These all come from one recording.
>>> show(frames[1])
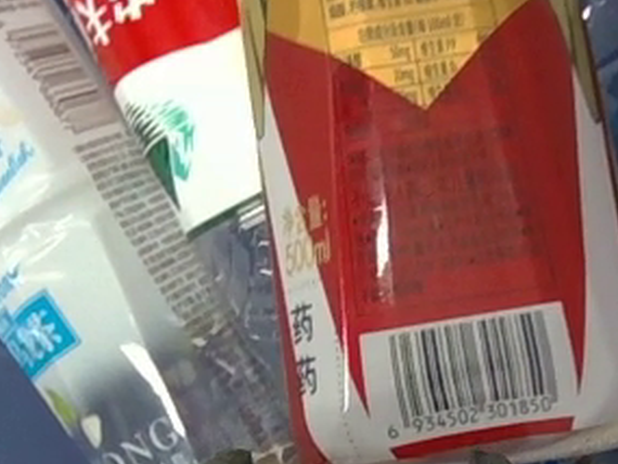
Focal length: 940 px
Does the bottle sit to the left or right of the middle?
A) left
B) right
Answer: B
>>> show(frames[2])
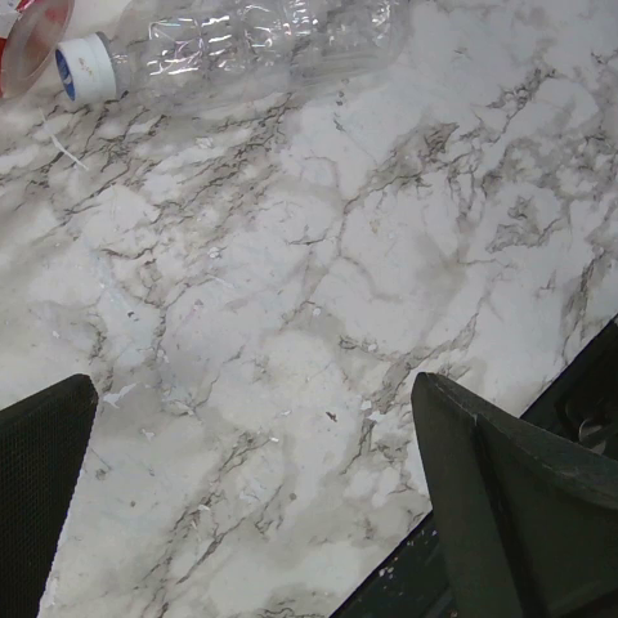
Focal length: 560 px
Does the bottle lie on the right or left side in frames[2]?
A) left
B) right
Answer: A
